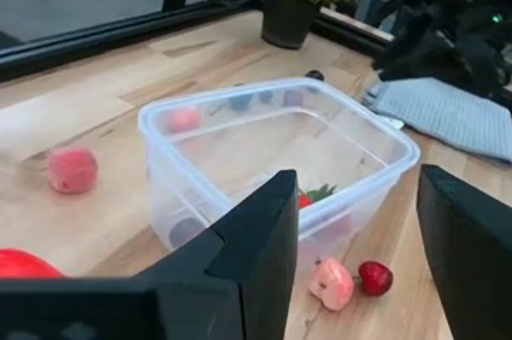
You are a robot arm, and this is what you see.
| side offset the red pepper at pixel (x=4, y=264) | left: 14 cm |
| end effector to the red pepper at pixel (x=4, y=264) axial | 6 cm |
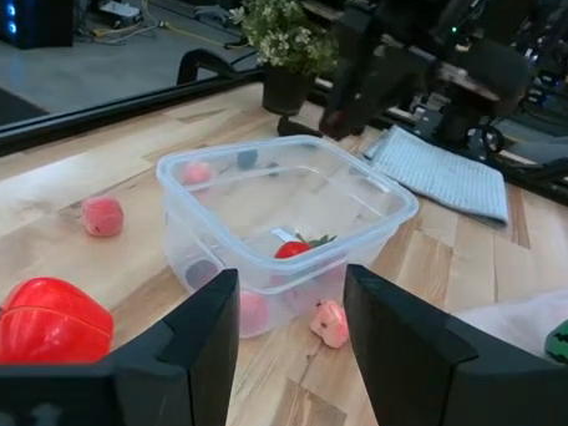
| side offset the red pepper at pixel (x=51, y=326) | left: 10 cm |
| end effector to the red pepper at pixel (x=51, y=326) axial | 6 cm |
